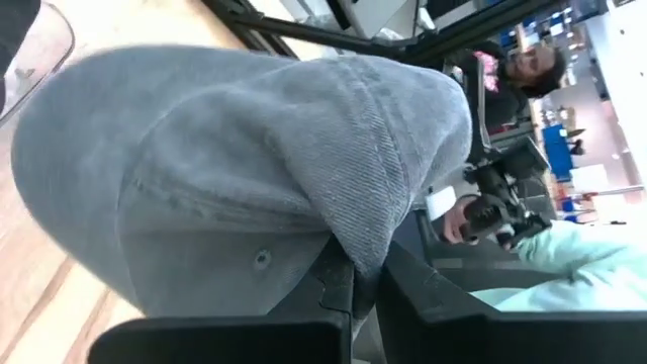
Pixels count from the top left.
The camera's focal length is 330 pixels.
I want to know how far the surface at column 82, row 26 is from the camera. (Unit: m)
Its depth is about 0.391 m.
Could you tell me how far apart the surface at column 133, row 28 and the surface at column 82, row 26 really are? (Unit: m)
0.063 m or so.
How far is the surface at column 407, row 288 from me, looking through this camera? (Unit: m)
It's roughly 0.067 m from the lens.
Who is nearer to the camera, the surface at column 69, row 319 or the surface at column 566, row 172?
The surface at column 69, row 319 is closer.
